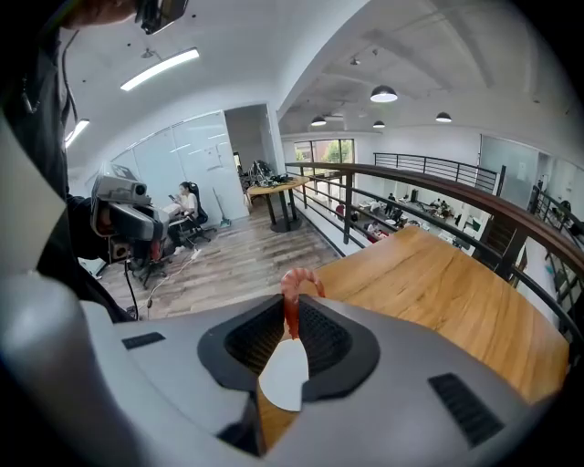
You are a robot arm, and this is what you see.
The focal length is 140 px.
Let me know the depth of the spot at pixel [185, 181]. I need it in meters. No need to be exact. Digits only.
1.8
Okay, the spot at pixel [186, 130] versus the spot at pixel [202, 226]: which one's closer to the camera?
spot at pixel [186, 130]
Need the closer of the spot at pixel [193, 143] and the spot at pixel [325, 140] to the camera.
spot at pixel [193, 143]
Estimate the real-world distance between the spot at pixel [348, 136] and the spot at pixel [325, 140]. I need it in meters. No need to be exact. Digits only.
0.8
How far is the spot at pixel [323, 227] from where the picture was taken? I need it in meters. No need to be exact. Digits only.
1.8
